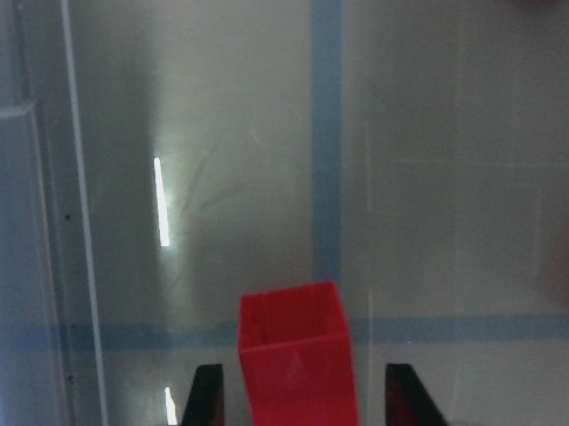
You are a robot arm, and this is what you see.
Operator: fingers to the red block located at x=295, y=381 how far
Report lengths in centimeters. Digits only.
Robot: 1.1
